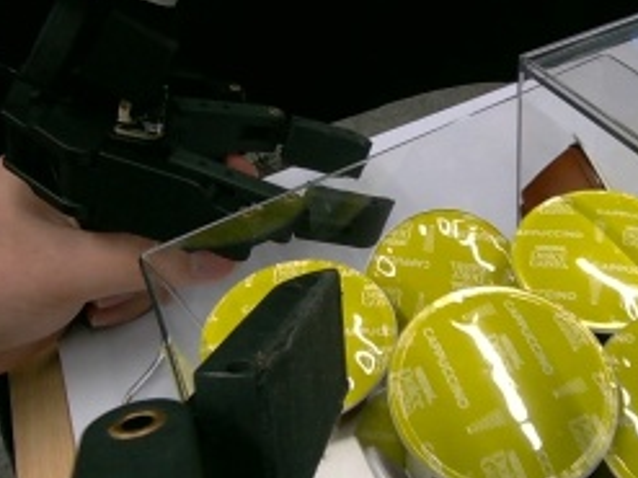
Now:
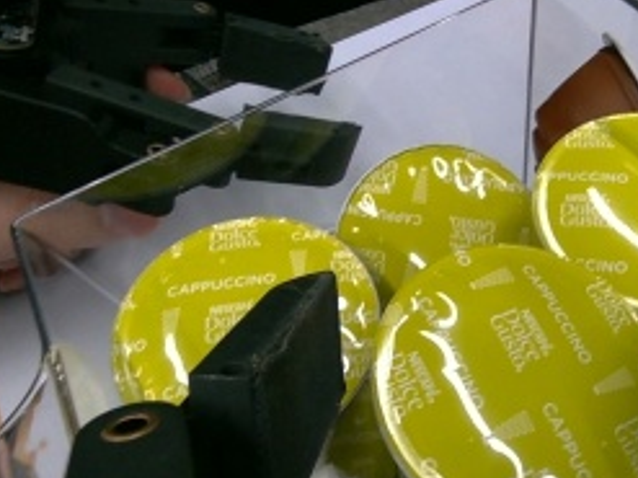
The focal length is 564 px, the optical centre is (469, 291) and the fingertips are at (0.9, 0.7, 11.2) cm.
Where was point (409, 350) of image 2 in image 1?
[415, 365]
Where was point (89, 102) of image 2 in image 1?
[199, 175]
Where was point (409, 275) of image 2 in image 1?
[419, 307]
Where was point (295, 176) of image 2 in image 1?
[339, 237]
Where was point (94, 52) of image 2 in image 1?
[196, 142]
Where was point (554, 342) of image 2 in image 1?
[524, 358]
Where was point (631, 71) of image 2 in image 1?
[589, 161]
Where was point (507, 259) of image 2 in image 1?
[492, 296]
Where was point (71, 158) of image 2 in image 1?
[181, 216]
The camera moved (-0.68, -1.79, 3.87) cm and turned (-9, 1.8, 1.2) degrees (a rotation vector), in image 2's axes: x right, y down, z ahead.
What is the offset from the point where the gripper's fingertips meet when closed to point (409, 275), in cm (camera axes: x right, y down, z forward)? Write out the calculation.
Match in image 1: (419, 307)
Lens distortion: small
Corrected for the turn = (419, 307) rotated by (9, -1.8, -1.2) degrees = (400, 219)
Disparity in y = 219 - 275 = -56 px
Pixels from centre = 219 - 291 = -72 px
Depth = (focal length · move down - pixels from centre · move ahead) / disparity = (564 · (-1.79) - (-72) · 3.87) / (-56) = (-1009.56 - (-278.64)) / (-56) = -730.92 / (-56) = 13.1 cm
Right of the camera = (x - centre x) · depth / focal length = (409 - 469) · 13.1 / 564 = -1.4 cm
Down from the camera = (y - centre y) · depth / focal length = (275 - 291) · 13.1 / 564 = -0.4 cm
Offset = (right, down, depth) - fingertips = (-1.4, -0.4, 13.1) - (0.9, 0.7, 11.2) = (-2.3, -1.1, 1.9) cm
Is that point where the fingertips would close? no
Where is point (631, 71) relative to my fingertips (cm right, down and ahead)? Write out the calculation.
Match in image 1: (589, 161)
Lens distortion: small
Corrected for the turn = (589, 161) rotated by (9, -1.8, -1.2) degrees = (572, 62)
Disparity in x = 572 - 631 = -59 px
Pixels from centre = 572 - 469 = 103 px
Depth = (focal length · move right - pixels from centre · move ahead) / disparity = (564 · (-0.68) - 103 · 3.87) / (-59) = (-383.52 - 398.61) / (-59) = -782.13 / (-59) = 13.3 cm
Right of the camera = (x - centre x) · depth / focal length = (631 - 469) · 13.3 / 564 = 3.8 cm
Down from the camera = (y - centre y) · depth / focal length = (71 - 291) · 13.3 / 564 = -5.2 cm
Offset = (right, down, depth) - fingertips = (3.8, -5.2, 13.3) - (0.9, 0.7, 11.2) = (2.9, -5.9, 2.1) cm
Is that point where the fingertips would close? no
